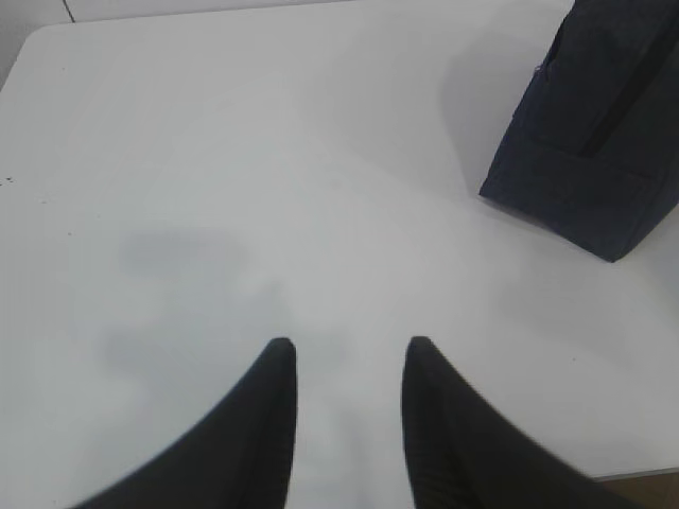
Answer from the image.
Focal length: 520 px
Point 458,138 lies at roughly 51.9 cm from the camera.
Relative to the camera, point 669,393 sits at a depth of 35.3 cm.
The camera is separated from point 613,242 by 40.8 cm.
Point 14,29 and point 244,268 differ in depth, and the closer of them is point 244,268.
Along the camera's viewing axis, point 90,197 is 48.3 cm out.
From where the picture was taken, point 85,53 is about 63.5 cm away.
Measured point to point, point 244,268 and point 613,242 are 29.2 cm apart.
